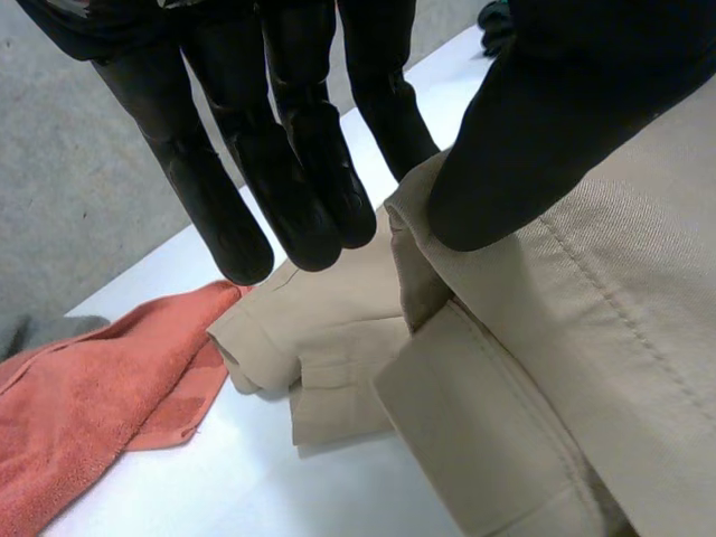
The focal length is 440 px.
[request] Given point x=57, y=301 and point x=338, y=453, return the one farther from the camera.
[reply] Point x=57, y=301
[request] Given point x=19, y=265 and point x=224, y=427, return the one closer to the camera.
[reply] Point x=224, y=427
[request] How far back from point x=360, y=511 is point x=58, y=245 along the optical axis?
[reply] 40.8 cm
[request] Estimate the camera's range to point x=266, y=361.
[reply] 30.9 cm
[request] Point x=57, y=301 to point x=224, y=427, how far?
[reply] 49.5 cm
